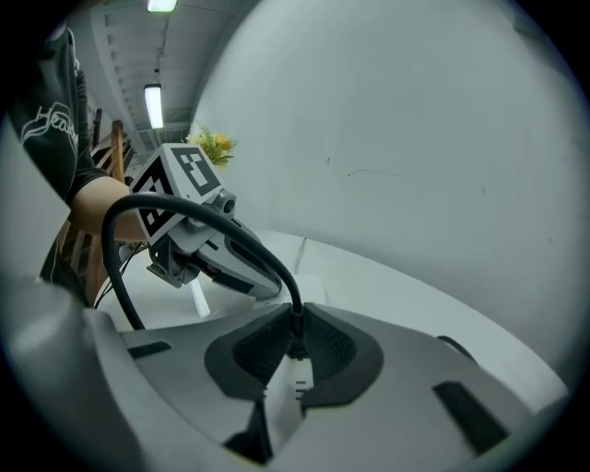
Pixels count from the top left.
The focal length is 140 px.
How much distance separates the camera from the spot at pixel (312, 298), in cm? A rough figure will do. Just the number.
17
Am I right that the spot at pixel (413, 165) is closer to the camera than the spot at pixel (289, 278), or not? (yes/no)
No
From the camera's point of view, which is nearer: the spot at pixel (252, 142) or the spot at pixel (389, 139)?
spot at pixel (389, 139)
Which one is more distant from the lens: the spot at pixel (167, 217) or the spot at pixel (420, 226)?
spot at pixel (420, 226)
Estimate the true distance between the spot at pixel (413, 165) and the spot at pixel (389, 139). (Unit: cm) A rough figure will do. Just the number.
7
